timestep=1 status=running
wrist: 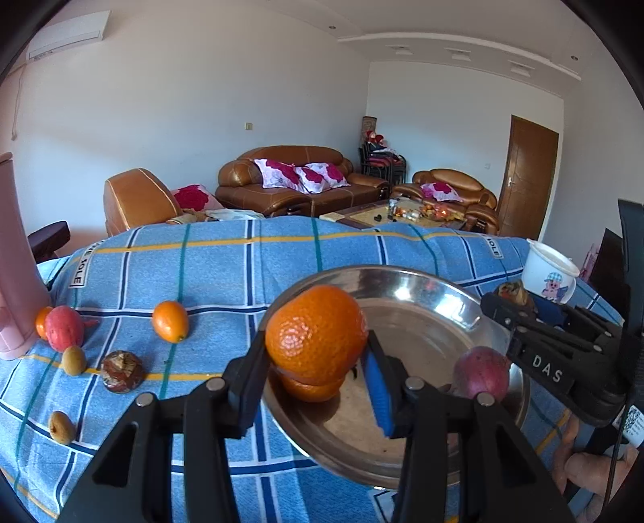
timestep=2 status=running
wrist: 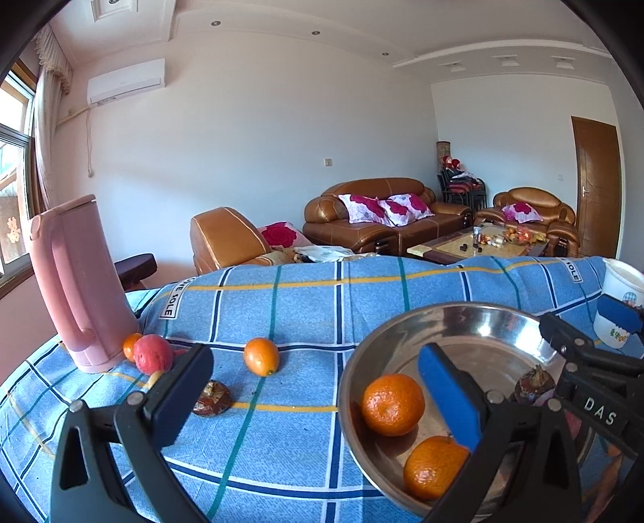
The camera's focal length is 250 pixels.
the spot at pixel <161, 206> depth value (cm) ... 191
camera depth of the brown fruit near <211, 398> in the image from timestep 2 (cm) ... 18
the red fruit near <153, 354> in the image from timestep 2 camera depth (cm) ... 22
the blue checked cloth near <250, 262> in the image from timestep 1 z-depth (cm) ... 26
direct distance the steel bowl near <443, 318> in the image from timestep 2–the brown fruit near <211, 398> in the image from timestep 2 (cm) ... 24
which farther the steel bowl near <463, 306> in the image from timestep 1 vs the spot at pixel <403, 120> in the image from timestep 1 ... spot at pixel <403, 120> in the image from timestep 1
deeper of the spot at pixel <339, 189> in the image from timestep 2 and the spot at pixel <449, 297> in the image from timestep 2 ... spot at pixel <339, 189> in the image from timestep 2
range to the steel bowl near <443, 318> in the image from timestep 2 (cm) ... 24
